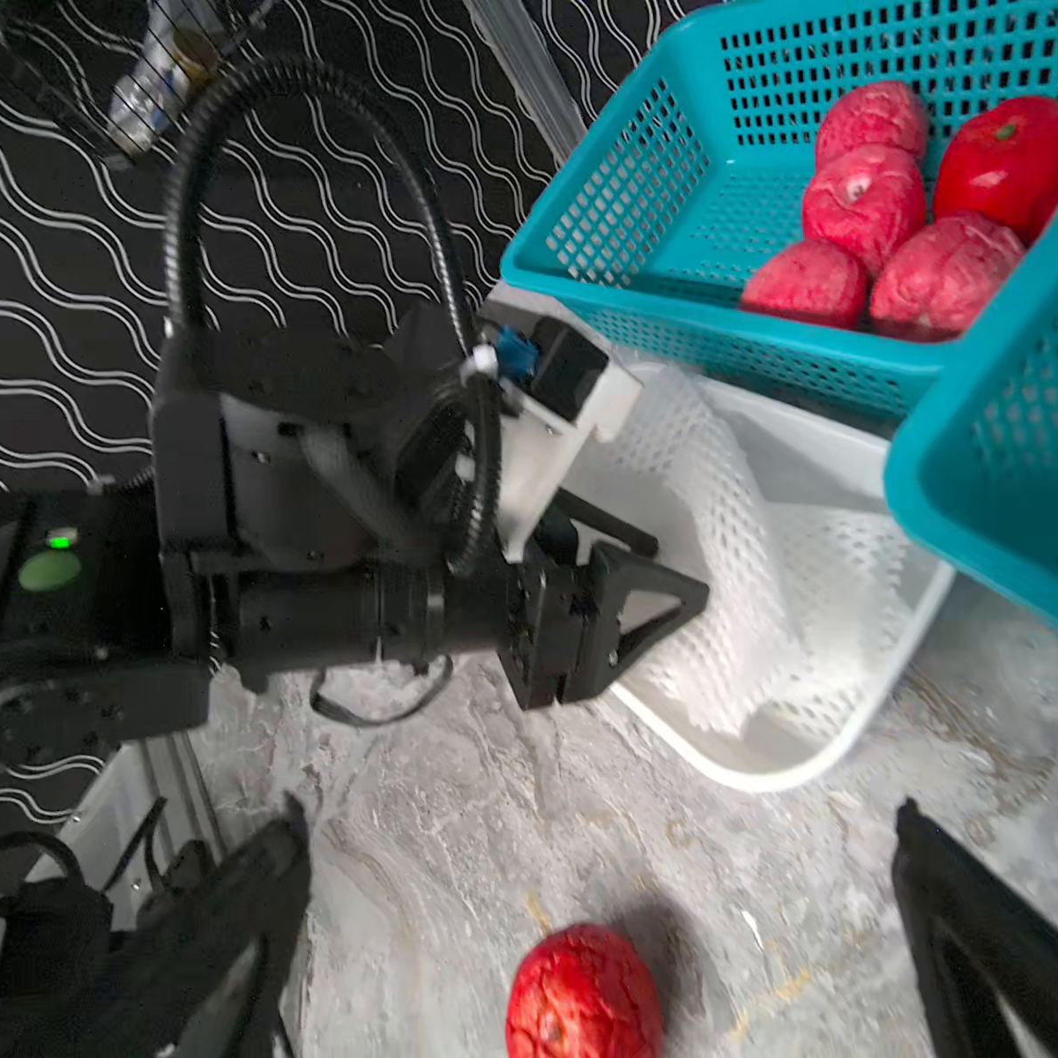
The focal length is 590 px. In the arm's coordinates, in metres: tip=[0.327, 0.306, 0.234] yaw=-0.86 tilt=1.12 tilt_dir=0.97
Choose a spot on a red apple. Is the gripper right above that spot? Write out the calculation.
Red apple: at (863, 204)
Where the gripper would land: (843, 913)
Error right in the image ≈ 0.091 m
Error up in the image ≈ 0.323 m
Image right, in the arm's axes = (cos(yaw), sin(yaw)) = (cos(-0.86), sin(-0.86)) = (0.652, -0.758)
Image up, in the arm's axes = (-sin(yaw), cos(yaw)) = (0.758, 0.652)
Move = error right × image right + error up × image up = 0.091 × (0.652, -0.758) + 0.323 × (0.758, 0.652) = (0.304, 0.142) m
New position = tip + move = (0.327, 0.306) + (0.304, 0.142) = (0.631, 0.448) m
Length of the move = √(0.304² + 0.142²) = 0.336 m
Lined up (within 0.02 m)? 0.336 ≥ 0.02, so no
